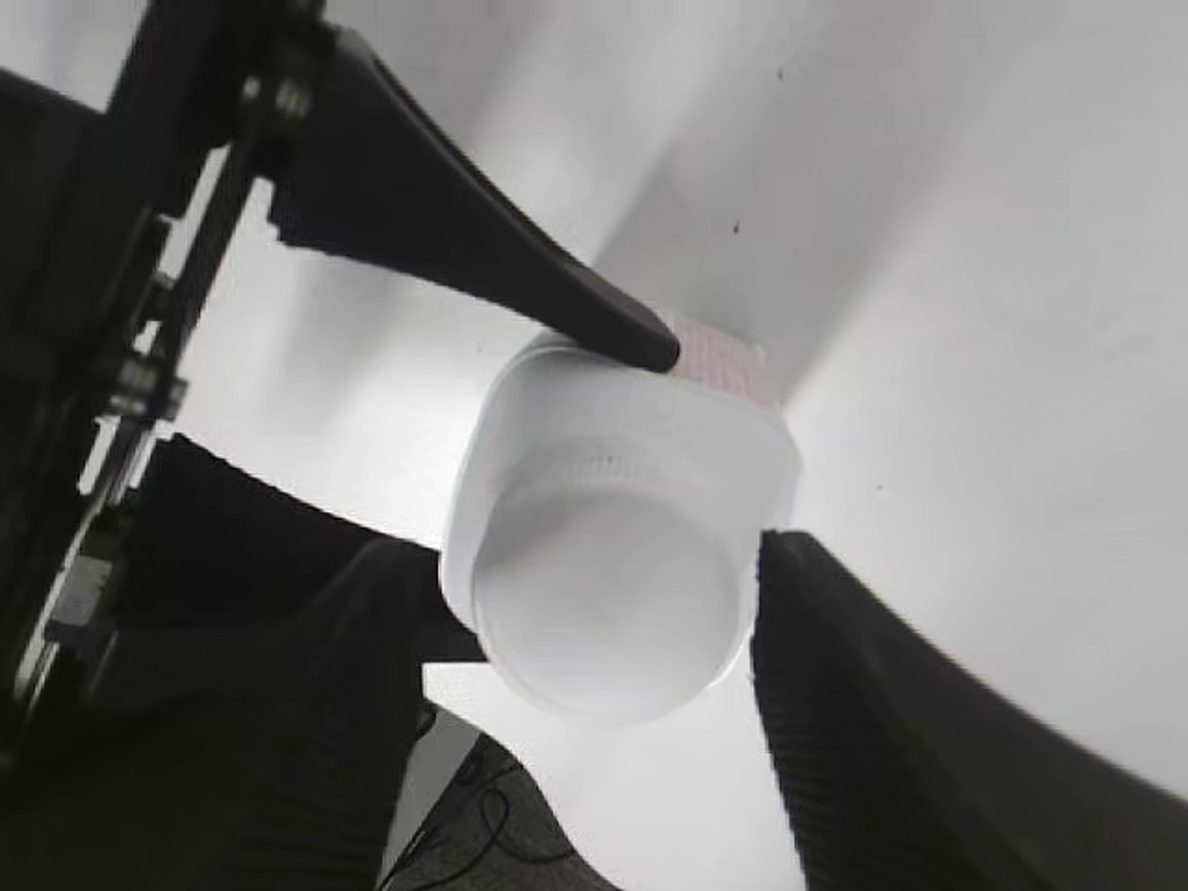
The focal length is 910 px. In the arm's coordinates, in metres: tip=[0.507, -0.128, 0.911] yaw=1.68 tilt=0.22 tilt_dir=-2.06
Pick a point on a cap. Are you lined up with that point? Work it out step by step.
Cap: pixel (604, 602)
Going straight down, the gripper lands at: (599, 572)
Error right in the picture ~ 0.000 m
Error up in the picture ~ -0.005 m
Picture right, in the arm's axes = (cos(yaw), sin(yaw)) = (cos(1.68), sin(1.68)) = (-0.109, 0.994)
Picture up, in the arm's axes = (-sin(yaw), cos(yaw)) = (-0.994, -0.109)
Move = error right * picture right + error up * picture up = 0.000 * (-0.109, 0.994) + (-0.005) * (-0.994, -0.109) = (0.005, 0.001) m
New position = tip + move = (0.507, -0.128) + (0.005, 0.001) = (0.512, -0.127) m
Distance to move = sqrt(0.005**2 + 0.001**2) = 0.005 m
Lined up (within 0.02 m)? 0.005 < 0.02, so yes
